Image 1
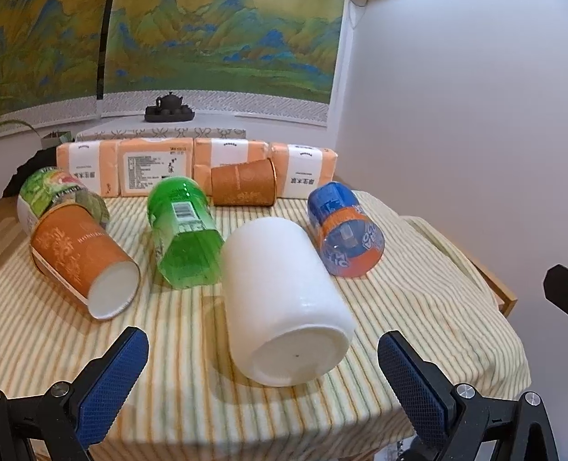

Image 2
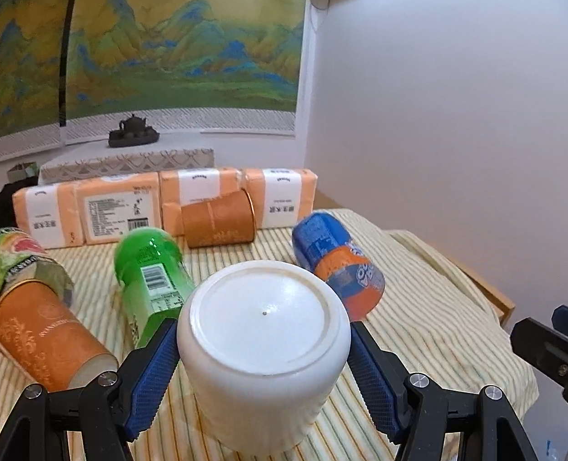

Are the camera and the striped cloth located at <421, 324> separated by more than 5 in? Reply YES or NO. YES
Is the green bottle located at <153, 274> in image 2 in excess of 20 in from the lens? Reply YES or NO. NO
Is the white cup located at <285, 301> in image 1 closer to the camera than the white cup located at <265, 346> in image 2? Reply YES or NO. NO
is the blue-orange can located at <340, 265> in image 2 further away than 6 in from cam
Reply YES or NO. YES
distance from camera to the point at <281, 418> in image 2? around 3.4 in
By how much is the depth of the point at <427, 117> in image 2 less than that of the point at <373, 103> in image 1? 20.0 in
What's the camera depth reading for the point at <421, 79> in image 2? around 34.5 in
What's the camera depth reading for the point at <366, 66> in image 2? around 45.9 in
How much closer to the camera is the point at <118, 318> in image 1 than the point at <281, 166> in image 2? 66.1 in
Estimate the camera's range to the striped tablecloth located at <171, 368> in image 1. around 6.0 in
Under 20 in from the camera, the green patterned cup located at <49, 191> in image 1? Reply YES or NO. YES
